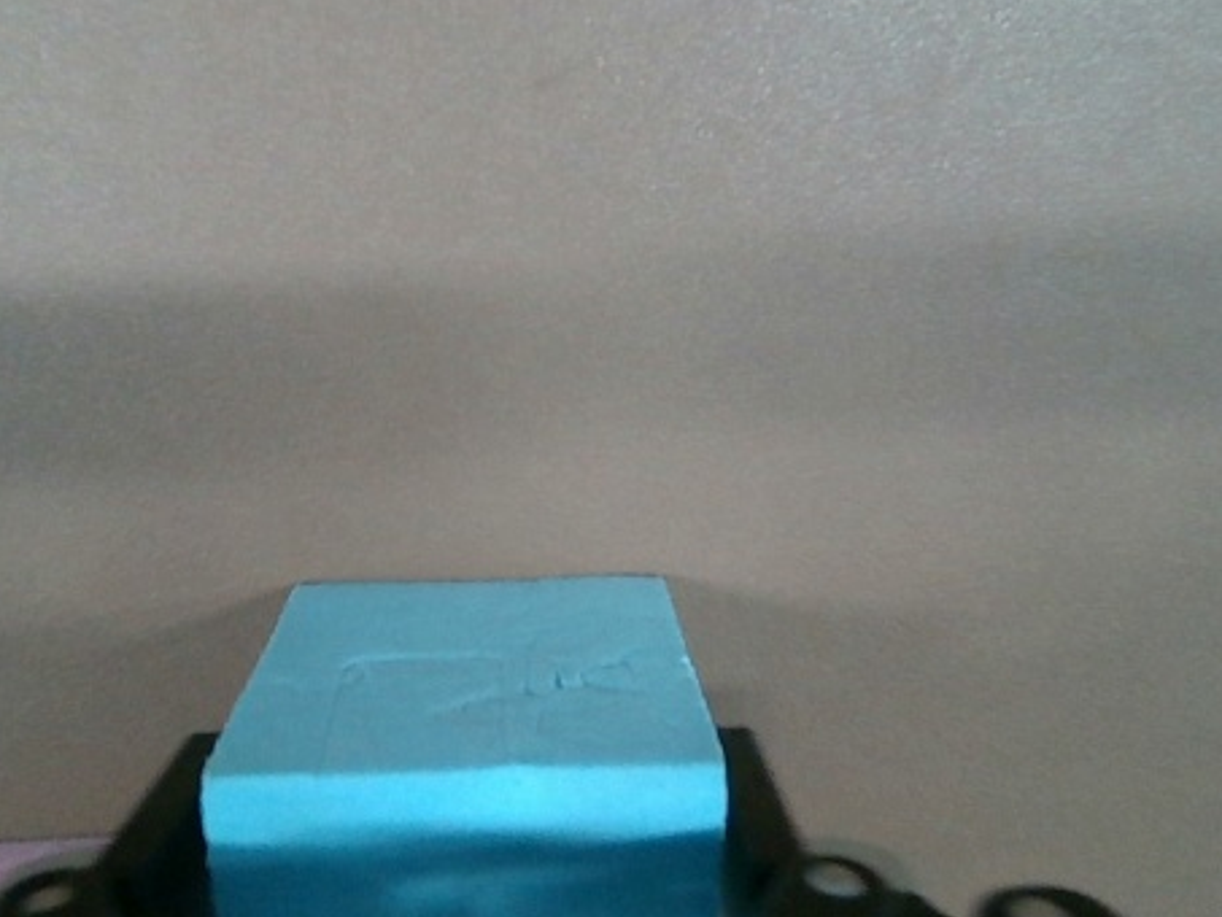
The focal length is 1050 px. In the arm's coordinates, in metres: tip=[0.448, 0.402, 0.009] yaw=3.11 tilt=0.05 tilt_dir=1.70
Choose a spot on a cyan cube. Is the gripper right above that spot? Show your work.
Cyan cube: at (459, 807)
Where the gripper would land: (473, 761)
Offset right in the image: about 0.001 m
Offset up in the image: about 0.018 m (measured in the arm's xy plane; from this camera angle, the point appears below the landing spot)
Image right, in the arm's axes = (cos(yaw), sin(yaw)) = (cos(3.11), sin(3.11)) = (-1.000, 0.032)
Image up, in the arm's axes = (-sin(yaw), cos(yaw)) = (-0.032, -1.000)
Move = offset right * image right + offset up * image up = 0.001 * (-1.000, 0.032) + 0.018 * (-0.032, -1.000) = (-0.002, -0.018) m
Target = tip + move = (0.448, 0.402) + (-0.002, -0.018) = (0.446, 0.384) m
Distance to move = sqrt((-0.002)^2 + (-0.018)^2) = 0.018 m
Lined up (within 0.02 m)? 0.018 < 0.02, so yes
